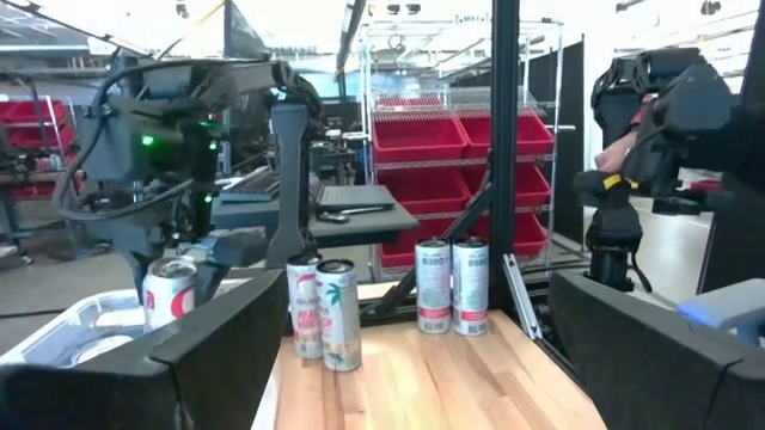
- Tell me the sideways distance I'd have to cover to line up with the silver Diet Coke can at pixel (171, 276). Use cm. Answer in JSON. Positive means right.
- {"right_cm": -22.3}
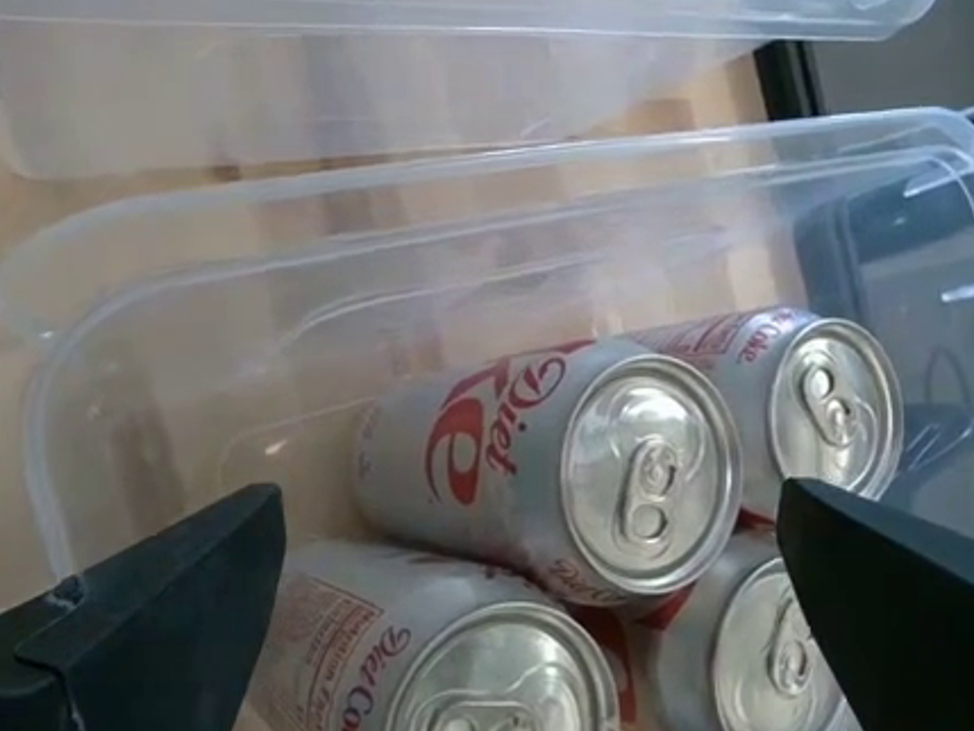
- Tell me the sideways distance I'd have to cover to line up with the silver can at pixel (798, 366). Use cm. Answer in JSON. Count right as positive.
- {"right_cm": 7.4}
